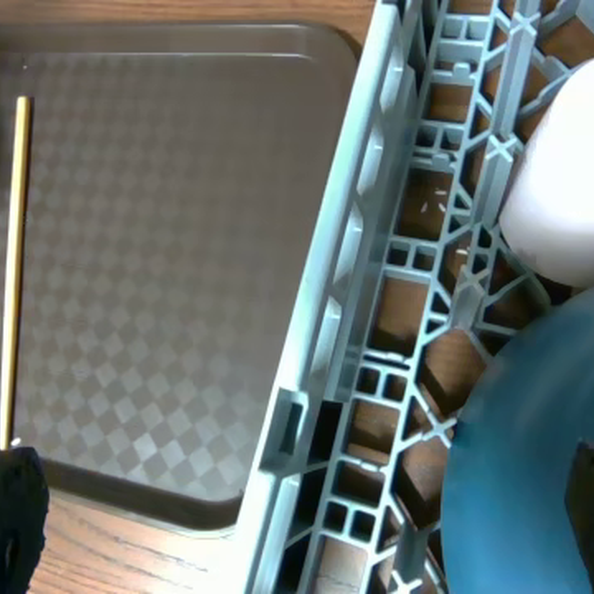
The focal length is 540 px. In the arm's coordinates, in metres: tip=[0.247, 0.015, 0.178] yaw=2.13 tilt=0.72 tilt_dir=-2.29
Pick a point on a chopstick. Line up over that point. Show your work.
Chopstick: pixel (18, 190)
Spot straight below the gripper: (383, 454)
Error right in the picture ≈ -0.238 m
Error up in the picture ≈ 0.168 m
Picture right, in the arm's axes = (cos(yaw), sin(yaw)) = (cos(2.13), sin(2.13)) = (-0.531, 0.848)
Picture up, in the arm's axes = (-sin(yaw), cos(yaw)) = (-0.848, -0.531)
Move = error right × picture right + error up × picture up = -0.238 × (-0.531, 0.848) + 0.168 × (-0.848, -0.531) = (-0.016, -0.291) m
Goal = tip + move = (0.247, 0.015) + (-0.016, -0.291) = (0.231, -0.276) m
Distance to move = √((-0.016)² + (-0.291)²) = 0.291 m
Lined up to begin with (within 0.02 m)? 0.291 ≥ 0.02, so no
